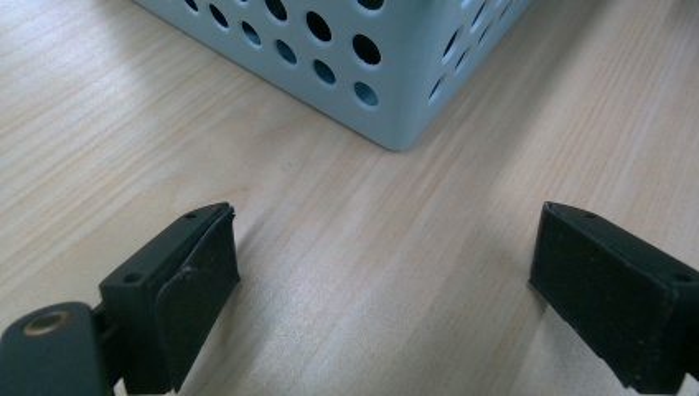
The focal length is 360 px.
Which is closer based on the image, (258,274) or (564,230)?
(564,230)

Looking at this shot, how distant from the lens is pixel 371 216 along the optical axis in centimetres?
10.9

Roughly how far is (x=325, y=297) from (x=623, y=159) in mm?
109

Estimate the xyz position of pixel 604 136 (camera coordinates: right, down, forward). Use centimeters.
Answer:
(8.9, -2.2, 12.4)

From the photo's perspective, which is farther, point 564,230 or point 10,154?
point 10,154

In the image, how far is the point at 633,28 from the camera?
15.1 centimetres

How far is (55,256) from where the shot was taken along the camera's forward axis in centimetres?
9.8

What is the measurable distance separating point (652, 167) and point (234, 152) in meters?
0.138

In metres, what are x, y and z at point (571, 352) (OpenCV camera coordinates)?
(0.057, 0.040, 0.092)

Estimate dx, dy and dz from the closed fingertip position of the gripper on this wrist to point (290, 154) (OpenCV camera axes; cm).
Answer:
(-2.9, -2.2, 0.5)

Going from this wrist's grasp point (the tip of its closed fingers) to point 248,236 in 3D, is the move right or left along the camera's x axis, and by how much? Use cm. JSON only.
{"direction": "left", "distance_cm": 3.9}

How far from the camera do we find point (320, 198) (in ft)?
0.365

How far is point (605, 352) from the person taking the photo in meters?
0.068

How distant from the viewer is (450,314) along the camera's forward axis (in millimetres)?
96

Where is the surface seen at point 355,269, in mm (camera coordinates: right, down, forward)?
(2, 20, 101)

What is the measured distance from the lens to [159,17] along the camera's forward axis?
14.7 cm

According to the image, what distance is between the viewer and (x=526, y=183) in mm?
115

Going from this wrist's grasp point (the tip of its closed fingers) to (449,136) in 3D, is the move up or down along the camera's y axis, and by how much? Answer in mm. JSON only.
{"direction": "up", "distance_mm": 29}

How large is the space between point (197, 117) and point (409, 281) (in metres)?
0.090

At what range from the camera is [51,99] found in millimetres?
126

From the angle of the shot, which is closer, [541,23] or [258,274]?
[258,274]

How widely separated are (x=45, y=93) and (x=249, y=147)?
7.9cm

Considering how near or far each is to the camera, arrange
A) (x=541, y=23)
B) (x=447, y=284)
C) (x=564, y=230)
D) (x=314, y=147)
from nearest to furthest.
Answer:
(x=564, y=230)
(x=447, y=284)
(x=314, y=147)
(x=541, y=23)

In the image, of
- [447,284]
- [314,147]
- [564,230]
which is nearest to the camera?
[564,230]

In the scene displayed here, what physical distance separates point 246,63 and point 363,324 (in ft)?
0.328

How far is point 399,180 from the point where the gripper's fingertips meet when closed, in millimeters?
15
